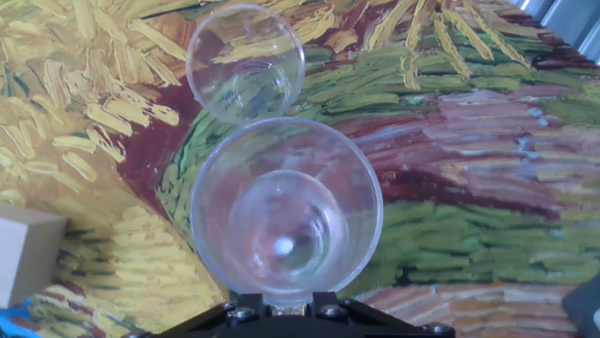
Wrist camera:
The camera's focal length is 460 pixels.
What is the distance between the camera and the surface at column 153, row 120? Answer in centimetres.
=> 38.0 centimetres
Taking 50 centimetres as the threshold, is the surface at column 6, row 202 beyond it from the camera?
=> no
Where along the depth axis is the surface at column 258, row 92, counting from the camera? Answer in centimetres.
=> 38.3 centimetres
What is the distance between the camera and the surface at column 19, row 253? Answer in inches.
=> 12.5 inches
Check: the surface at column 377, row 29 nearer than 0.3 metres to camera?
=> no
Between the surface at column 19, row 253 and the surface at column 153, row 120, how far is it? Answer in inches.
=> 5.4 inches
